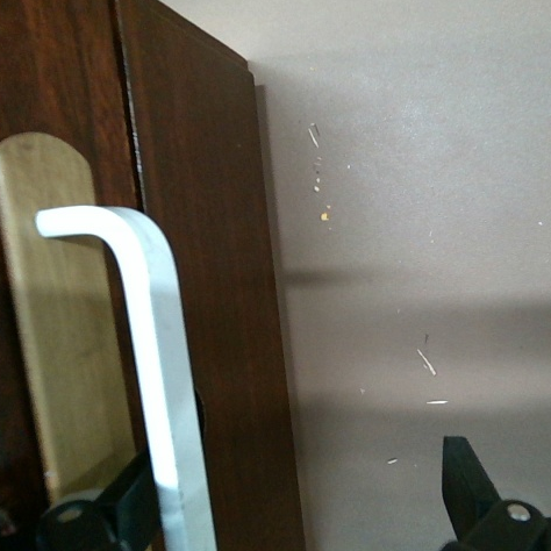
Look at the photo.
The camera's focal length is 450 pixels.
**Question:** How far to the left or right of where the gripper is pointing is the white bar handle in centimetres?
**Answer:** left: 4.0

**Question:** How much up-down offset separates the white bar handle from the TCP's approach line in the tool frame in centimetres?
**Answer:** up: 7.5

